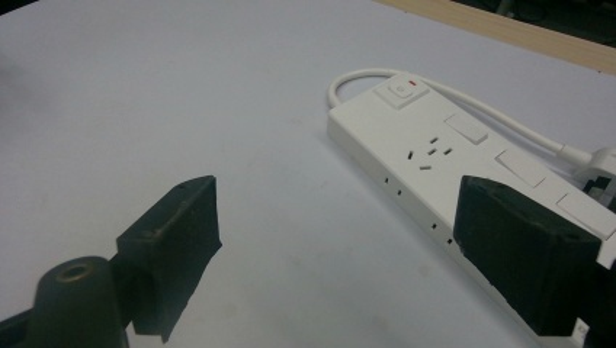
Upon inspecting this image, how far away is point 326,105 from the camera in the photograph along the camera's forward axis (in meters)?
0.29

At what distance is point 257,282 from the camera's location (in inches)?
7.72

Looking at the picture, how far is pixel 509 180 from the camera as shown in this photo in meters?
0.20

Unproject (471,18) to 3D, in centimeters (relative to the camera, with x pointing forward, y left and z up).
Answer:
(40.6, -21.2, 20.2)

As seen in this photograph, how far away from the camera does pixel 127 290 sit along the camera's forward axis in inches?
2.54

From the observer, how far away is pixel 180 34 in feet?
1.19

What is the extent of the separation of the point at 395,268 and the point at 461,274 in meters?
0.04

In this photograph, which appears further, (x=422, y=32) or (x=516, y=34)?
(x=516, y=34)

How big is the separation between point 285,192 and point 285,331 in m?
0.09

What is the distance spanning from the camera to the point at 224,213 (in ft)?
0.74

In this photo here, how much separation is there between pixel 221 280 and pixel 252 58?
0.23 meters

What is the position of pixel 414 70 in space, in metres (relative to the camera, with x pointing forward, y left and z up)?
(0.310, -0.106, 0.102)

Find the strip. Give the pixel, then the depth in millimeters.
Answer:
(465, 158), 215 millimeters

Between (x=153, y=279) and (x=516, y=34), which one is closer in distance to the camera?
(x=153, y=279)

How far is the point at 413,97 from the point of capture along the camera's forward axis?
0.25 meters

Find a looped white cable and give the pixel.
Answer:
(481, 105)

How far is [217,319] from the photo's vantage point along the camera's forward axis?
184 millimetres

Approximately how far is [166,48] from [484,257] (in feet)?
1.21

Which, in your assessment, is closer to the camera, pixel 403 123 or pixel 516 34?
pixel 403 123
